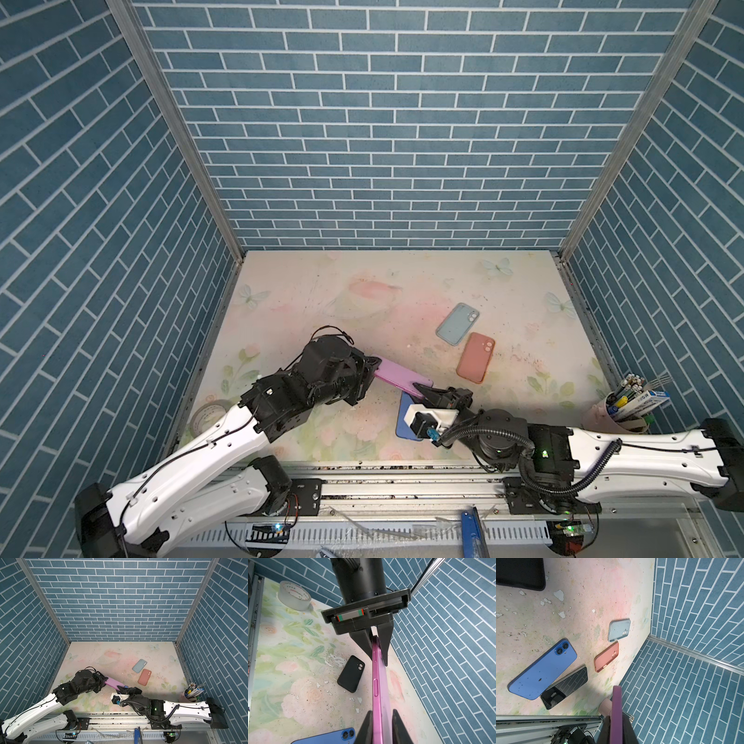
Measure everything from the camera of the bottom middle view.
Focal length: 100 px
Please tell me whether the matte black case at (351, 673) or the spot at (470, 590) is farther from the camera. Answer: the spot at (470, 590)
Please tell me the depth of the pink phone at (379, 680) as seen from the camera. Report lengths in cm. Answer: 10.4 centimeters
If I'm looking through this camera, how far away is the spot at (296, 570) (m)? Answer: 0.486 meters
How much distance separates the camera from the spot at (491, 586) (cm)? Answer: 48.1 centimeters
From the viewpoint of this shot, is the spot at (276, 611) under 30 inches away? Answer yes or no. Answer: yes
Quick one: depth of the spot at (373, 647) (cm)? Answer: 14.4 centimeters
